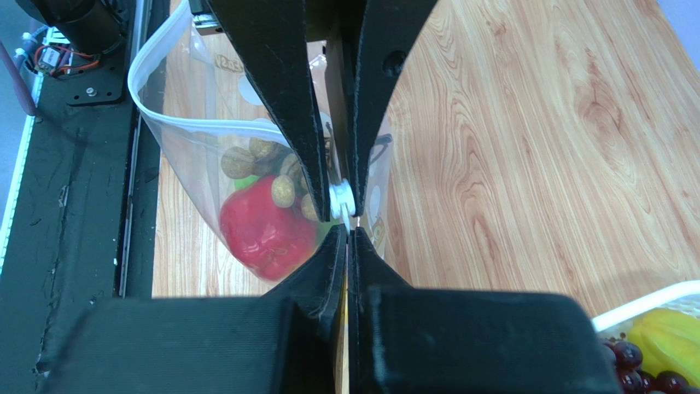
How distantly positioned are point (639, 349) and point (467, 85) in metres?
0.333

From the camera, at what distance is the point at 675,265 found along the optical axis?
37.6cm

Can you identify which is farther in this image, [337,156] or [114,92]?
[114,92]

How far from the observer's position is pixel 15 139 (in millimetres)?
428

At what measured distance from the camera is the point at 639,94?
45.4 cm

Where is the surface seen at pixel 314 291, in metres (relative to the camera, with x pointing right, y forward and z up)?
(-0.007, 0.083, -0.022)

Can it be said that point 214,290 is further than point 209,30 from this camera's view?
Yes

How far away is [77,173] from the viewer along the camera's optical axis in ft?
1.353

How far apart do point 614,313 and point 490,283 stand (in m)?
0.113

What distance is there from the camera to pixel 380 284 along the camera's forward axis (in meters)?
0.087

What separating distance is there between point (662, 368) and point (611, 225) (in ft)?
0.488

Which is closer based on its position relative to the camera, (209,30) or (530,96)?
(209,30)

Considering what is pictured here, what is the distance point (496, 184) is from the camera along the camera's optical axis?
41.1 centimetres

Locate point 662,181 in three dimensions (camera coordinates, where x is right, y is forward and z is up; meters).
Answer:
(0.373, 0.411, 0.017)

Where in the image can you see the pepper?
(263, 233)

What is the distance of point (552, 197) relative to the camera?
404mm

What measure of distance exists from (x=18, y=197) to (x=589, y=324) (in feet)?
1.771

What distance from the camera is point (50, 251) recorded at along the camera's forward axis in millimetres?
378
